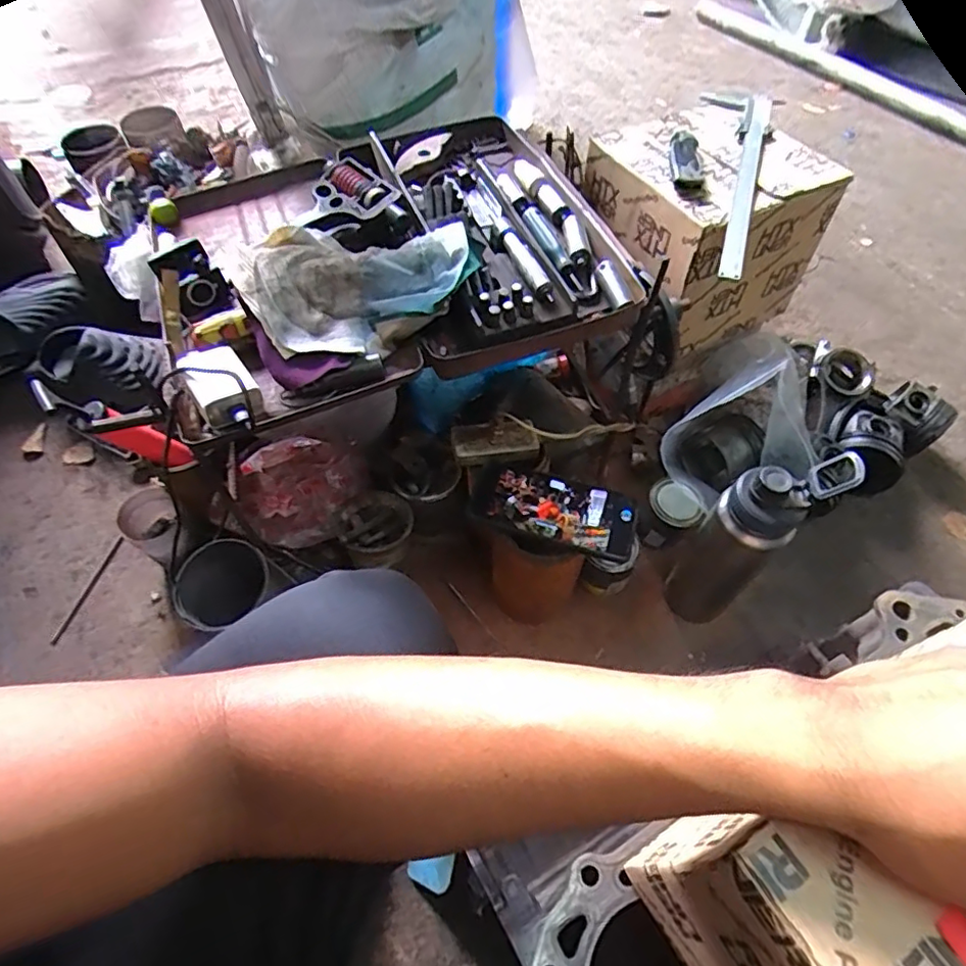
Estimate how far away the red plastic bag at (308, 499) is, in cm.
75.9
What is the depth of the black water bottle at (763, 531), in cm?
65.0
